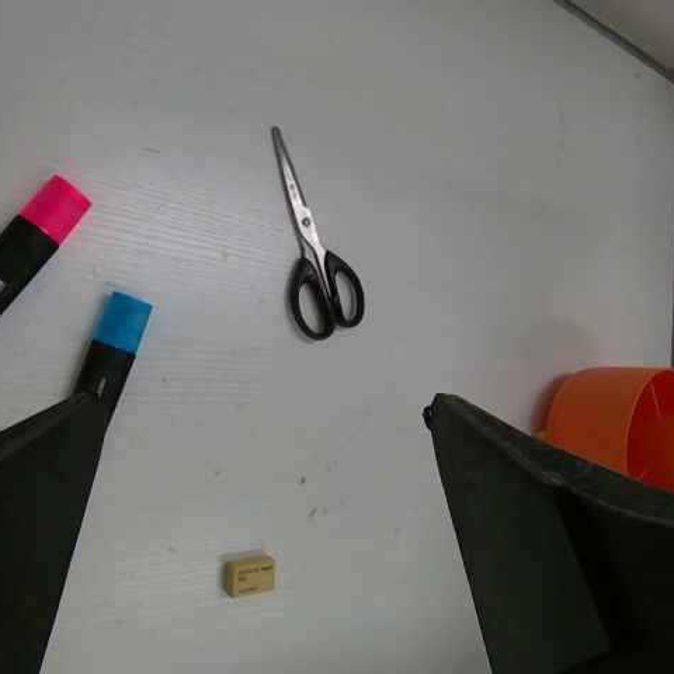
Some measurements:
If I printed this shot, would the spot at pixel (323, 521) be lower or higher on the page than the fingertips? Lower
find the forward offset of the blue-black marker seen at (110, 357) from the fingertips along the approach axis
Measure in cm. 11.4cm
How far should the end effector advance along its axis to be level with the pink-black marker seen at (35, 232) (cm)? 15.4cm
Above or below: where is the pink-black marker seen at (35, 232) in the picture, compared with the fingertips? Above
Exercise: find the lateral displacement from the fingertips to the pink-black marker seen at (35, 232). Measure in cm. Left: 13.1cm
